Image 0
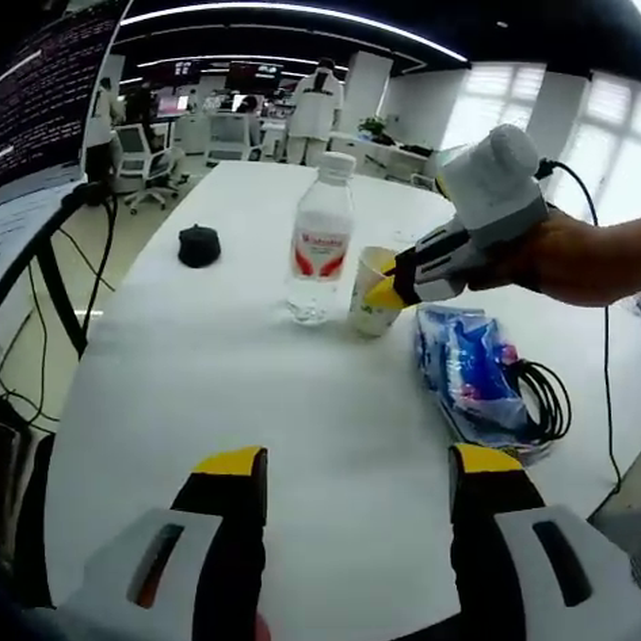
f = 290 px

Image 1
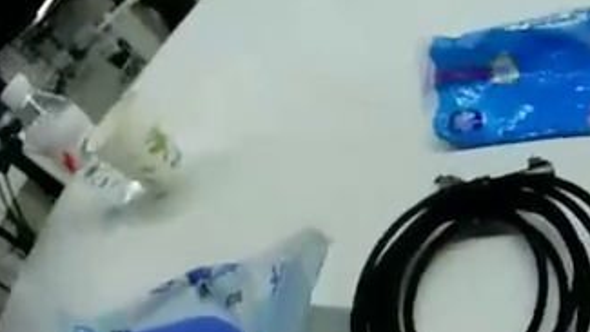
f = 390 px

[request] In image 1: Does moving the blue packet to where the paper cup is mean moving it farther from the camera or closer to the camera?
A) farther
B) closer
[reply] A)
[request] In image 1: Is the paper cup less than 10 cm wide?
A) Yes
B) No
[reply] A)
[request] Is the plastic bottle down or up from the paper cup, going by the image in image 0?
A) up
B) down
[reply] A)
